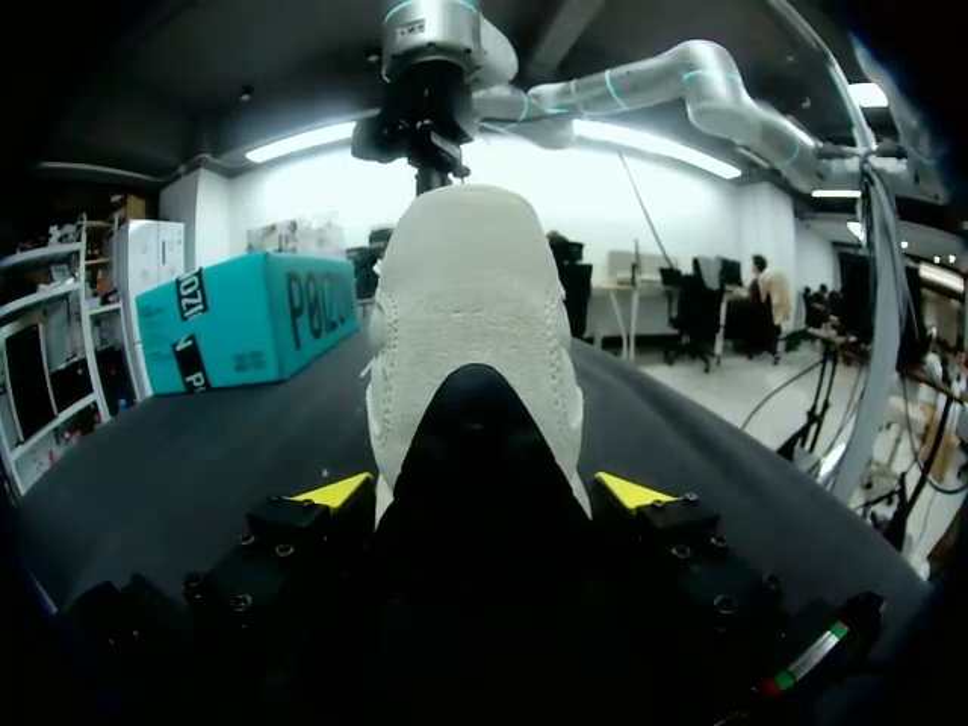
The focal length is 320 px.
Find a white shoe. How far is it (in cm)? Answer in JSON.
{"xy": [469, 294], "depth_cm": 9.6}
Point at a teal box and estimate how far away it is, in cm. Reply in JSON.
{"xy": [244, 321], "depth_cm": 29.6}
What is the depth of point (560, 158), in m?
2.862
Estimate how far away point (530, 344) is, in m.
0.096
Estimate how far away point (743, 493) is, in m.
0.112
